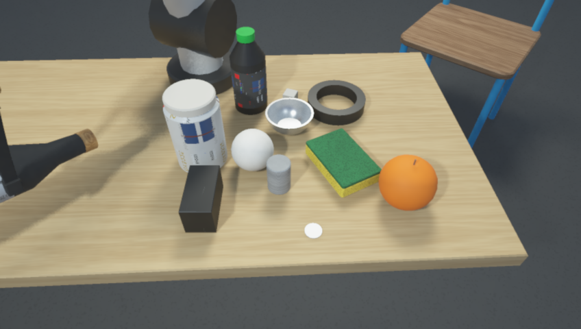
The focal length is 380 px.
### How far back from the lens is the spot at column 386, row 51? In inches, please. Reply in plain English.
90.9 inches, roughly.

### How far is the jar @ column 195, row 123 from where the picture was taken? In inches, please. Reply in plain English.
Approximately 21.0 inches.

### Give the depth of the sponge @ column 342, row 162 relative to the camera. In inches, please. Reply in plain English.
Roughly 23.6 inches.

### Depth reading at the bottle @ column 249, row 73? In inches, please. Reply in plain English.
25.7 inches or so.

